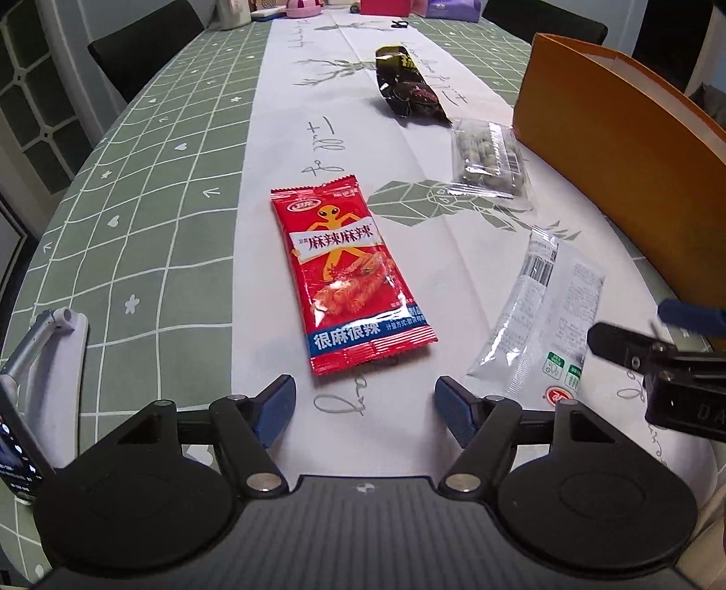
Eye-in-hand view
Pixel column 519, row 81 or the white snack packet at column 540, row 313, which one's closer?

The white snack packet at column 540, row 313

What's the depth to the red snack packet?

Roughly 7.2in

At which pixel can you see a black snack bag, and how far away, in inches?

column 409, row 89, 10.7in

